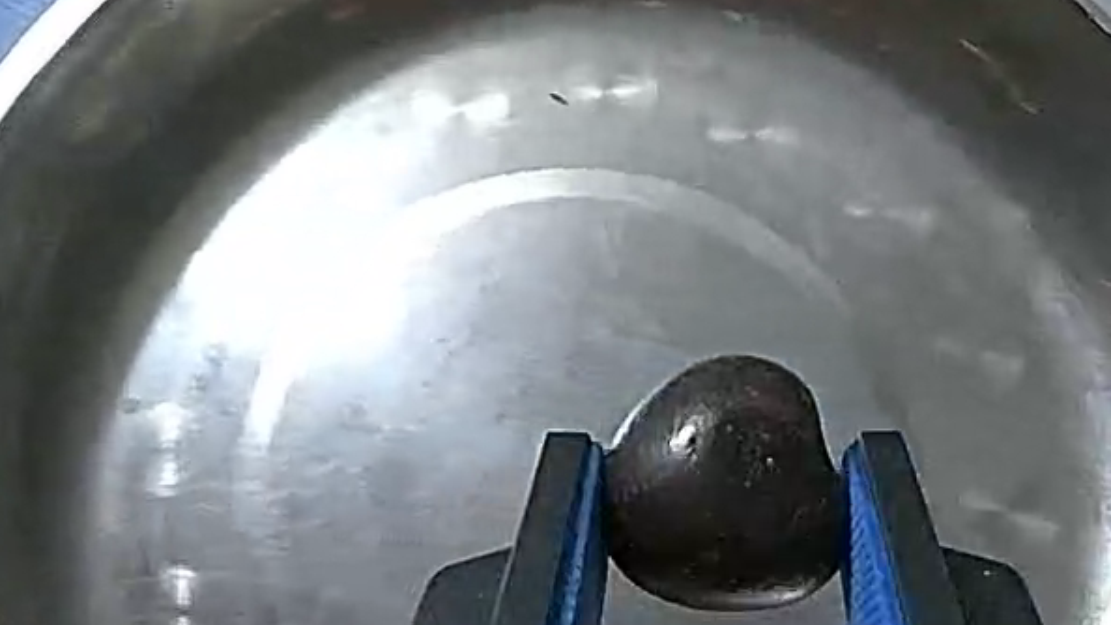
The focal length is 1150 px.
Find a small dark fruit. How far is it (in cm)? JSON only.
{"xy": [719, 508], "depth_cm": 10.8}
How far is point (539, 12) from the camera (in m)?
0.21
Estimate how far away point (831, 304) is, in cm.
19.3
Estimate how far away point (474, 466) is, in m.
0.18
